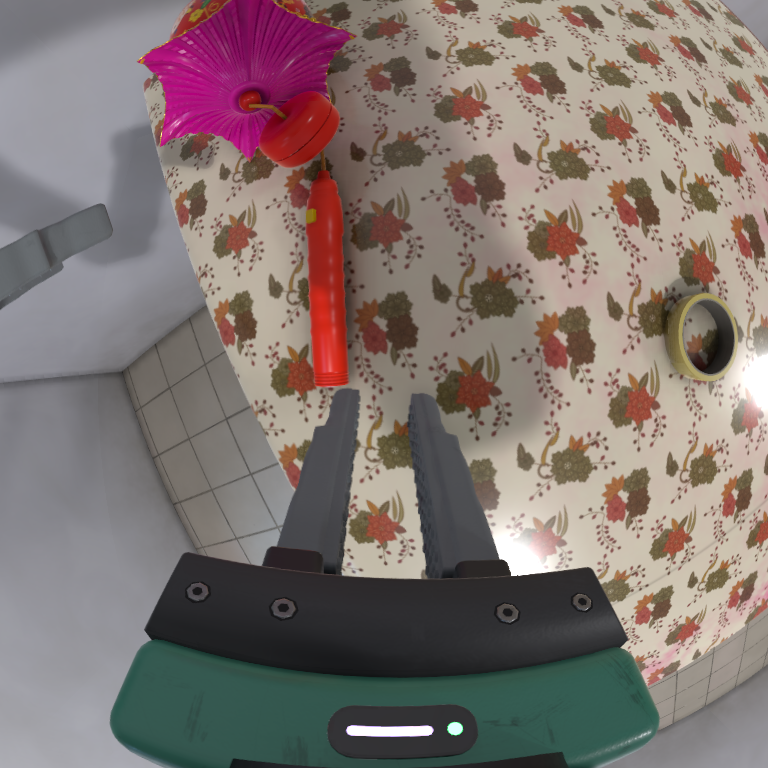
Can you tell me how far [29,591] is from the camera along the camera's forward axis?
53.1cm

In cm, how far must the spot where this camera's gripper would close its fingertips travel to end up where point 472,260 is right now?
11.0

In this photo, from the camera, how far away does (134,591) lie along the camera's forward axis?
0.870 metres

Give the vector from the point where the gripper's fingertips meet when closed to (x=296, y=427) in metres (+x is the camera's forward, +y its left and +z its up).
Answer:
(0.074, 0.060, -0.019)

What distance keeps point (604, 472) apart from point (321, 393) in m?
0.194

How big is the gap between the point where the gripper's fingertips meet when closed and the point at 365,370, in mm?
65

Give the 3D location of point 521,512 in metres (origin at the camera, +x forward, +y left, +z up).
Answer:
(0.216, -0.090, -0.084)

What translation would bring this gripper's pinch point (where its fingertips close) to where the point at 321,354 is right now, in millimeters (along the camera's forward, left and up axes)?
(42, 37, 28)

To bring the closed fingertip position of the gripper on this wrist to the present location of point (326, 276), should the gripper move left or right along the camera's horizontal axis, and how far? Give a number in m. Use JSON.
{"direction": "left", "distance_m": 0.033}

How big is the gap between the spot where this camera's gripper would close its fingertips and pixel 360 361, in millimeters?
68

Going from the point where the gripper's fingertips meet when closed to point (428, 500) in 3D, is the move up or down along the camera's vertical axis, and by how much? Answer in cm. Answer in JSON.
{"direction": "down", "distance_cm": 2.2}

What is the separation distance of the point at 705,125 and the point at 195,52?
1.212ft

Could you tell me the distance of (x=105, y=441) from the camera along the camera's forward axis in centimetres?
103.5

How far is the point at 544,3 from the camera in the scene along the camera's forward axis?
16.9 cm

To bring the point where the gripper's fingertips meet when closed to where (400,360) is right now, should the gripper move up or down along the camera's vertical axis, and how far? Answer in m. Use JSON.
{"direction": "up", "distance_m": 0.025}

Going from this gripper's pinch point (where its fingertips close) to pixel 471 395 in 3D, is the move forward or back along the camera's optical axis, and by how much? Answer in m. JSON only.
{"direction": "forward", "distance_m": 0.049}

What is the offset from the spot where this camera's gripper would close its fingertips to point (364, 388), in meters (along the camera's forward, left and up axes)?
(0.062, 0.012, 0.008)

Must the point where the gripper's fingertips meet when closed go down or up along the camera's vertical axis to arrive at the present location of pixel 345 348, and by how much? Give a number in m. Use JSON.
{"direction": "up", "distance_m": 0.032}

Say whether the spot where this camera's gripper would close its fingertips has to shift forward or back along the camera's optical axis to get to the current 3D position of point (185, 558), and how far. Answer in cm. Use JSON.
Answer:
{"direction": "back", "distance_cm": 11.3}

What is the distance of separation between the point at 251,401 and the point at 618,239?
10.84 inches
